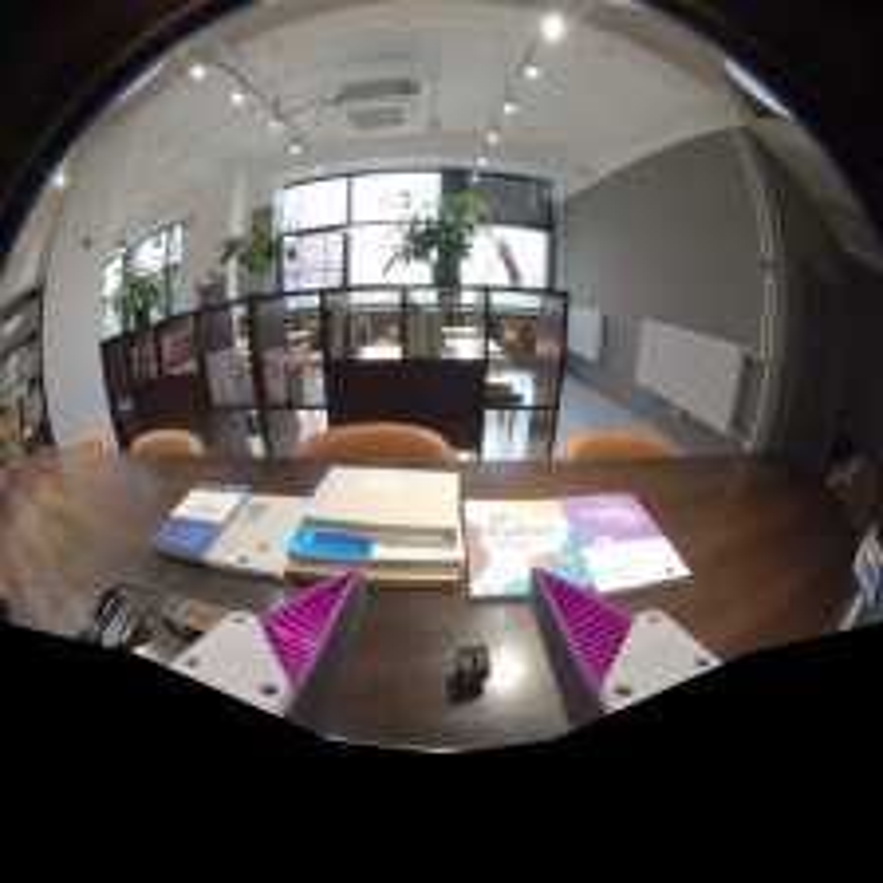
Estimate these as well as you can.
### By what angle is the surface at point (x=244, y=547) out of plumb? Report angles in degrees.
90

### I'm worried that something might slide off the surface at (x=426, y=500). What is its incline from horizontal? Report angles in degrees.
1

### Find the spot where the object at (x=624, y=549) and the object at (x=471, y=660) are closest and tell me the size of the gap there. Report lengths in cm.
22.0

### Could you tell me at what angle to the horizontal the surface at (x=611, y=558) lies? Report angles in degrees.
1

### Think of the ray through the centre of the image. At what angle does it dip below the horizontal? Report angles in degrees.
24

